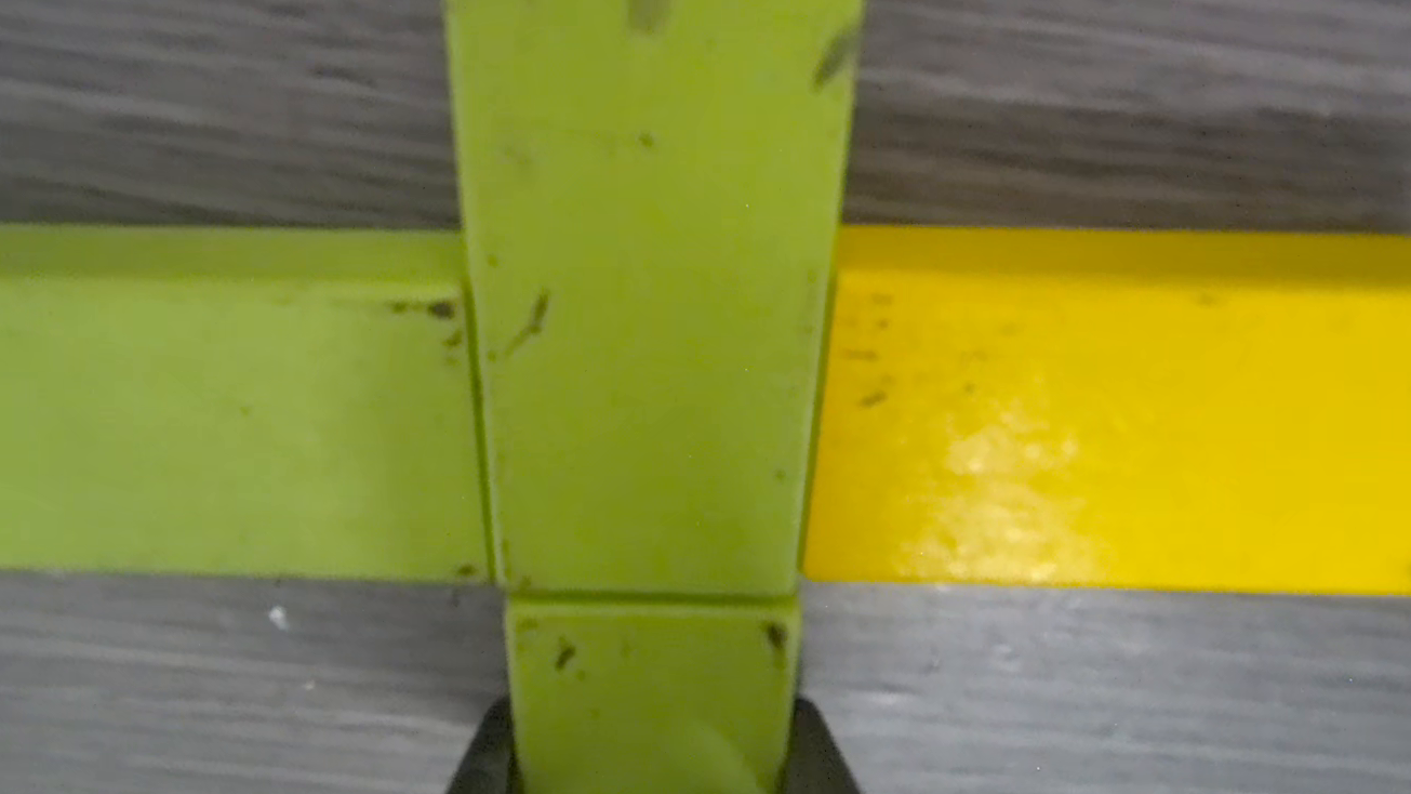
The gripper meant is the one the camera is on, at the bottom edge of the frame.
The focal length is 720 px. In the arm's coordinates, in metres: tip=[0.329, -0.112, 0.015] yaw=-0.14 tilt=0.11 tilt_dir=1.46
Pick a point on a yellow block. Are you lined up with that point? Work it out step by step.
Yellow block: pixel (1132, 410)
Going straight down, the gripper lands at: (638, 748)
Offset right in the picture ≈ 0.042 m
Offset up in the picture ≈ 0.053 m
Picture right, in the arm's axes = (cos(yaw), sin(yaw)) = (cos(-0.14), sin(-0.14)) = (0.990, -0.140)
Picture up, in the arm's axes = (-sin(yaw), cos(yaw)) = (0.140, 0.990)
Move = offset right * picture right + offset up * picture up = 0.042 * (0.990, -0.140) + 0.053 * (0.140, 0.990) = (0.049, 0.047) m
Goal = tip + move = (0.329, -0.112) + (0.049, 0.047) = (0.378, -0.065) m
Length of the move = sqrt(0.049^2 + 0.047^2) = 0.068 m
Lined up (within 0.02 m)? 0.068 >= 0.02, so no
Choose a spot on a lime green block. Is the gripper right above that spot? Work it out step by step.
Lime green block: pixel (94, 397)
Going straight down, the gripper lands at: (638, 748)
Offset right in the picture ≈ -0.047 m
Offset up in the picture ≈ 0.055 m
Picture right, in the arm's axes = (cos(yaw), sin(yaw)) = (cos(-0.14), sin(-0.14)) = (0.990, -0.140)
Picture up, in the arm's axes = (-sin(yaw), cos(yaw)) = (0.140, 0.990)
Move = offset right * picture right + offset up * picture up = -0.047 * (0.990, -0.140) + 0.055 * (0.140, 0.990) = (-0.039, 0.061) m
Goal = tip + move = (0.329, -0.112) + (-0.039, 0.061) = (0.290, -0.051) m
Length of the move = sqrt((-0.039)^2 + 0.061^2) = 0.072 m
Lined up (within 0.02 m)? 0.072 >= 0.02, so no
